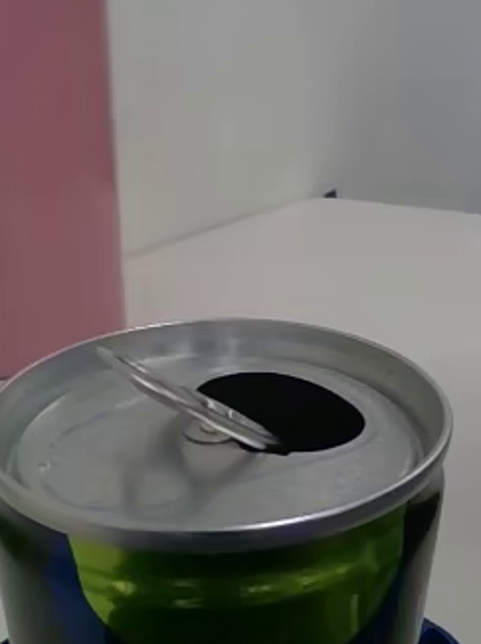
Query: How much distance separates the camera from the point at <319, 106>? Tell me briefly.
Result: 952 mm, roughly.
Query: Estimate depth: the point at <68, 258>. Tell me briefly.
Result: Depth: 477 mm.
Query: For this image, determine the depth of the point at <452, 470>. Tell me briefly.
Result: About 367 mm.
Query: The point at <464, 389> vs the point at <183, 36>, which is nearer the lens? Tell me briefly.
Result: The point at <464, 389> is closer to the camera.
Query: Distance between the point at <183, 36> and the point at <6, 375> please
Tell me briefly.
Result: That's roughly 403 mm.
